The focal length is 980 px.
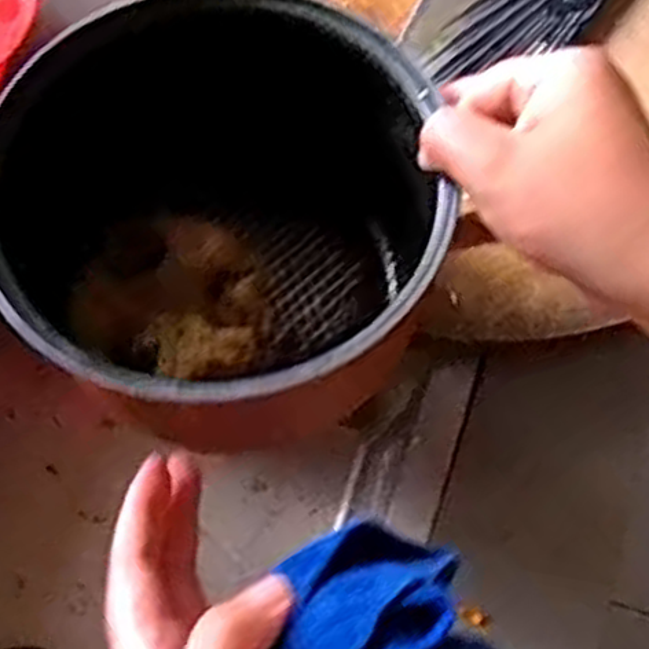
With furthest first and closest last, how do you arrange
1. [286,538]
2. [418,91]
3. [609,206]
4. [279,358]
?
[286,538] > [279,358] > [418,91] > [609,206]

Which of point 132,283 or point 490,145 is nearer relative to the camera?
point 490,145

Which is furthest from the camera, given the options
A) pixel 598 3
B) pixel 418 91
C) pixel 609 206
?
pixel 598 3

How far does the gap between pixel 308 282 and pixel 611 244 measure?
177mm

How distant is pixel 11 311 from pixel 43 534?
14.84 inches

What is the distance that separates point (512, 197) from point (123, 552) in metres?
0.18

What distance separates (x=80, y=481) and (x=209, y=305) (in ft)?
1.02

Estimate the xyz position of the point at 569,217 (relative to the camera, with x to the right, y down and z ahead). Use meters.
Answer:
(0.079, -0.034, 0.317)

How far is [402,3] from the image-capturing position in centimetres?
52.4

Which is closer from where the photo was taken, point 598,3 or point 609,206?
point 609,206

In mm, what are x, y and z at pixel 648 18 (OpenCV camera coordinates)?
(174, -165, 531)

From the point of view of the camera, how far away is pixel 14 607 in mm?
662

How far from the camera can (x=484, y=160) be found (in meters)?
0.33

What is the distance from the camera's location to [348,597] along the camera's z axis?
0.951 feet

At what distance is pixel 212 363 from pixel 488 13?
0.25 meters

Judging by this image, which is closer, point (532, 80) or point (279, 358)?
point (532, 80)

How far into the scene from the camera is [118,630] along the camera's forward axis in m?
0.31

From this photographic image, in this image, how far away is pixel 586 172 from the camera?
12.46 inches

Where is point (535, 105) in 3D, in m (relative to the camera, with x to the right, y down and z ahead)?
(0.072, -0.075, 0.334)

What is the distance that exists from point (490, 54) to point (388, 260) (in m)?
0.14

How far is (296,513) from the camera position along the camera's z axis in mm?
667

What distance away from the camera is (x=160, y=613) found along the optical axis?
12.58 inches

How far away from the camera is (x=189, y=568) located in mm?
355
